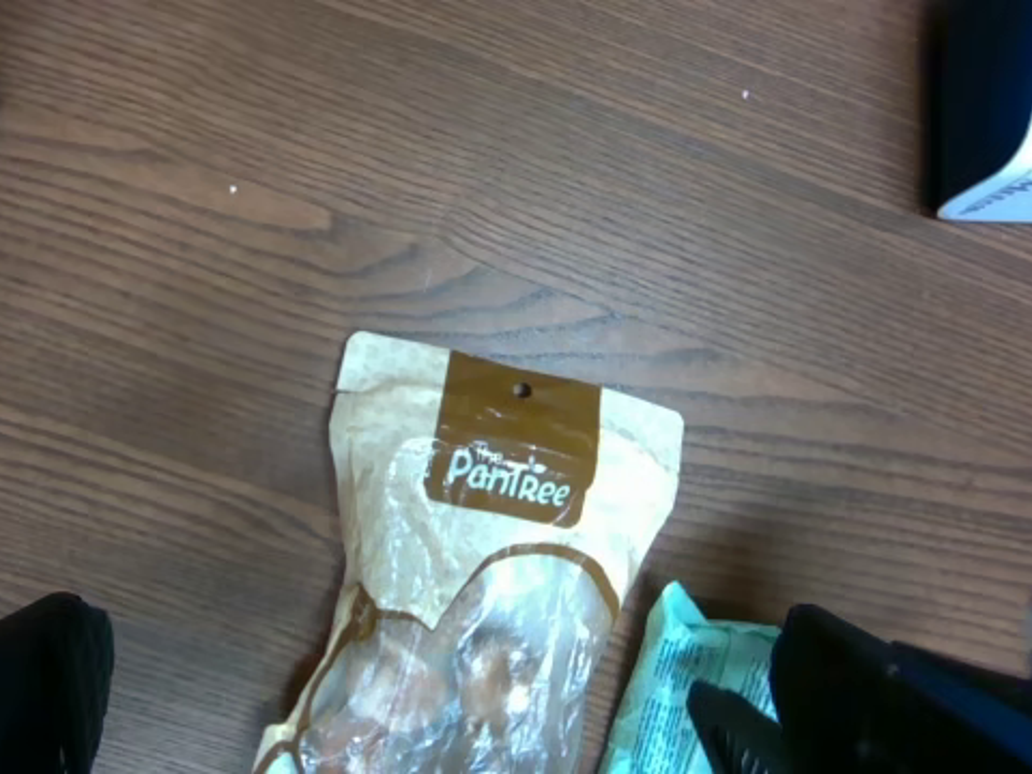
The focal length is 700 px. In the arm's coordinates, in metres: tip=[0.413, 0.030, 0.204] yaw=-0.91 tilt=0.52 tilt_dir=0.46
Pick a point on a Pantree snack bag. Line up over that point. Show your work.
Pantree snack bag: pixel (506, 463)
Going straight down, the gripper lands at: (378, 497)
Offset right in the image ≈ 0.052 m
Offset up in the image ≈ 0.013 m
Image right, in the arm's axes = (cos(yaw), sin(yaw)) = (cos(-0.91), sin(-0.91)) = (0.614, -0.790)
Image up, in the arm's axes = (-sin(yaw), cos(yaw)) = (0.790, 0.614)
Move = offset right · image right + offset up · image up = 0.052 · (0.614, -0.790) + 0.013 · (0.790, 0.614) = (0.042, -0.033) m
New position = tip + move = (0.413, 0.030) + (0.042, -0.033) = (0.455, -0.003) m
Length of the move = √(0.042² + (-0.033)²) = 0.053 m
Already lined up (within 0.02 m)? 0.053 ≥ 0.02, so no
